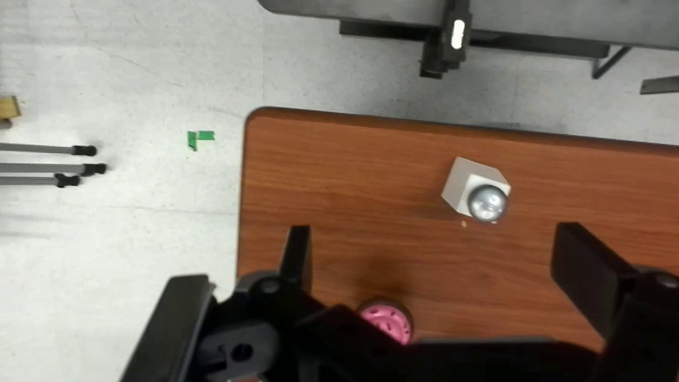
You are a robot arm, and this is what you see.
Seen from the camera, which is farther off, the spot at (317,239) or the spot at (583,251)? Depth comparison of the spot at (317,239) and the spot at (583,251): the farther is the spot at (317,239).
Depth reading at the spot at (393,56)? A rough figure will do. In this image, the depth of the spot at (393,56) is roughly 1110 mm.
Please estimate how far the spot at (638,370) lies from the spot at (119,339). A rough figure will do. The straight-line distance between the spot at (638,370) and the spot at (119,339) is 1482 mm.
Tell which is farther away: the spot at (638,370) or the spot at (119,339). When the spot at (638,370) and the spot at (119,339) are compared by camera distance, the farther is the spot at (119,339).
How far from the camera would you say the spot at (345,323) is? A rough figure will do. From the lens, the spot at (345,323) is about 92 mm away.
